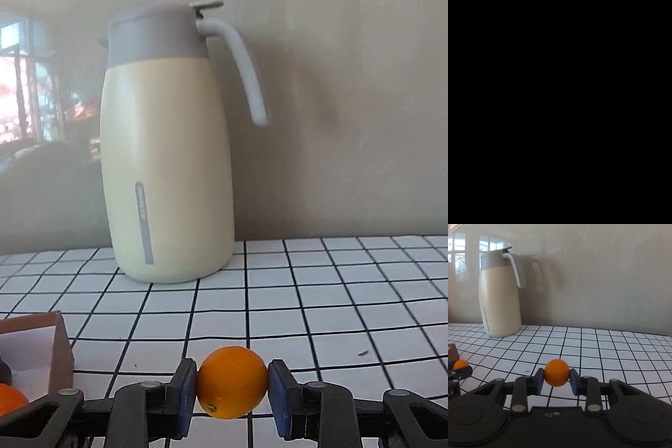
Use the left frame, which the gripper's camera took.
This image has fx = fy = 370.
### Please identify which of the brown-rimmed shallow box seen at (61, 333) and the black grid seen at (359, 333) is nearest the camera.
In this photo, of the brown-rimmed shallow box seen at (61, 333) and the black grid seen at (359, 333), the one closer to the camera is the brown-rimmed shallow box.

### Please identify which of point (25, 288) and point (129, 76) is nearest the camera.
In this photo, of point (25, 288) and point (129, 76), the one closer to the camera is point (129, 76).

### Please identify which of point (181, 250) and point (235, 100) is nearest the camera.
In this photo, of point (181, 250) and point (235, 100), the one closer to the camera is point (181, 250).

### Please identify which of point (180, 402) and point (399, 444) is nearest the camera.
In this photo, of point (180, 402) and point (399, 444), the one closer to the camera is point (399, 444).

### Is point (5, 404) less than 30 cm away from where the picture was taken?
yes

